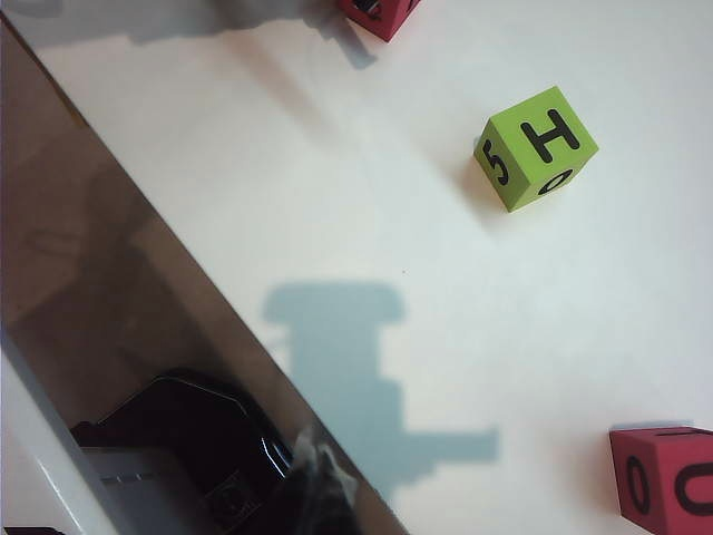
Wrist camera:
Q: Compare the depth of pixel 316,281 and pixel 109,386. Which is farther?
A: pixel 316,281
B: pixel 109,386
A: B: pixel 109,386
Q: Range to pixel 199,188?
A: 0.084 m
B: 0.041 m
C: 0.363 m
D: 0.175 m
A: C: 0.363 m
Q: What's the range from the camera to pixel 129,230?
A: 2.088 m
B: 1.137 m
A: B: 1.137 m
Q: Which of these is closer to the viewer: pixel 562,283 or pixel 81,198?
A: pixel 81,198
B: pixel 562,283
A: B: pixel 562,283
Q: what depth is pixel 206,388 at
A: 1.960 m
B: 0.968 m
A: B: 0.968 m
